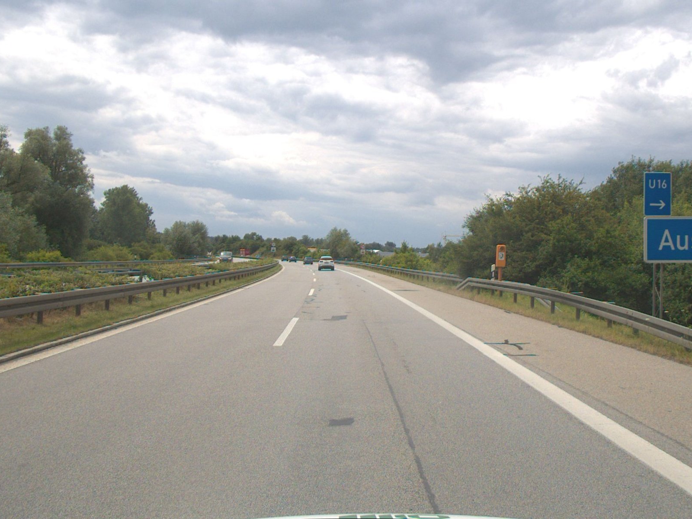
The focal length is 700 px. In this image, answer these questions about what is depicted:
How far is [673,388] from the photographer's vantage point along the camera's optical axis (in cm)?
825

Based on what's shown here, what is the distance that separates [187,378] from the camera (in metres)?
9.14

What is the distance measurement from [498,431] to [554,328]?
985 centimetres

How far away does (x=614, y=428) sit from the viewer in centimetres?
629

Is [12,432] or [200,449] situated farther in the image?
[12,432]

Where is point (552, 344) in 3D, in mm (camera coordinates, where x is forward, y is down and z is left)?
(12503, 1458, -3704)

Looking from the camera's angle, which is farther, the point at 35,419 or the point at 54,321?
the point at 54,321

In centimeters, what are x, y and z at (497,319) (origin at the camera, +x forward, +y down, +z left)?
(1798, 148, -390)

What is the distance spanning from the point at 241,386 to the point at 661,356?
6676mm

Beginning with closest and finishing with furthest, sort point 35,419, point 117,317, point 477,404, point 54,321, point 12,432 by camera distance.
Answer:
point 12,432
point 35,419
point 477,404
point 54,321
point 117,317

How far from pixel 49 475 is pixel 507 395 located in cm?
490

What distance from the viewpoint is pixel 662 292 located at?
27.6 meters

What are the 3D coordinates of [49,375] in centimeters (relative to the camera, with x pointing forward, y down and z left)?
(944, 148, 397)

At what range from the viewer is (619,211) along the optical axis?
38149mm

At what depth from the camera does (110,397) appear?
313 inches

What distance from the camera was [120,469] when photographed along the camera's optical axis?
528 centimetres

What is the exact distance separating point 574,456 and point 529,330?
10038 mm

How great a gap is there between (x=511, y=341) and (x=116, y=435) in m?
8.55

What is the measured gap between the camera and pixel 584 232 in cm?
3026

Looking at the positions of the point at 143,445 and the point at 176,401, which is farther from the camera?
the point at 176,401

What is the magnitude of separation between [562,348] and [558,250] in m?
18.2

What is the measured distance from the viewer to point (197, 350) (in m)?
12.1

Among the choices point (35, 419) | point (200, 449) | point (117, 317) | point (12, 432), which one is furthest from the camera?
point (117, 317)
